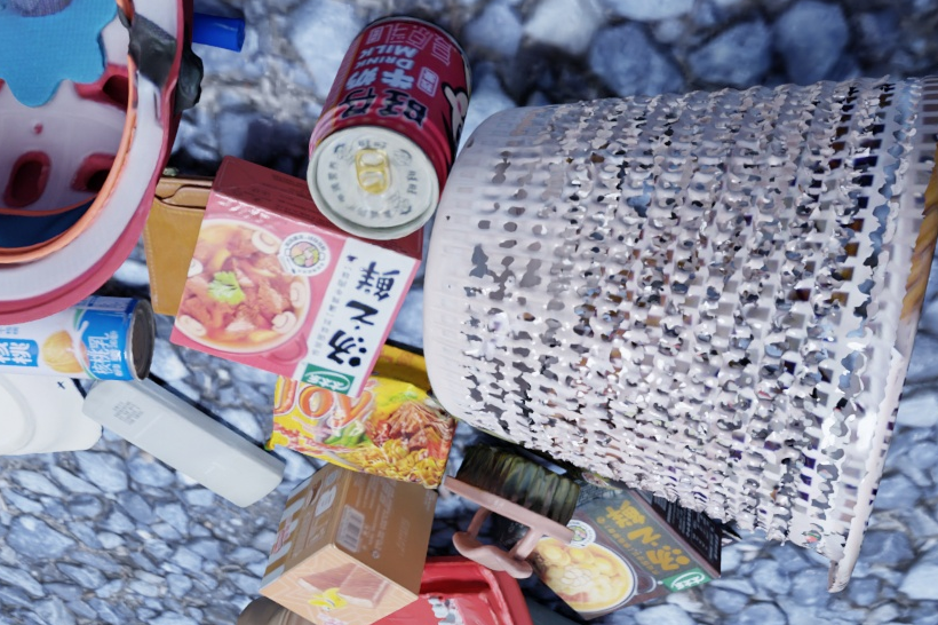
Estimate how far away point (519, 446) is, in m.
0.60
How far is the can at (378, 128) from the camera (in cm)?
49.3
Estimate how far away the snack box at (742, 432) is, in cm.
60.9
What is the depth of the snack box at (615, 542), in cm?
73.0
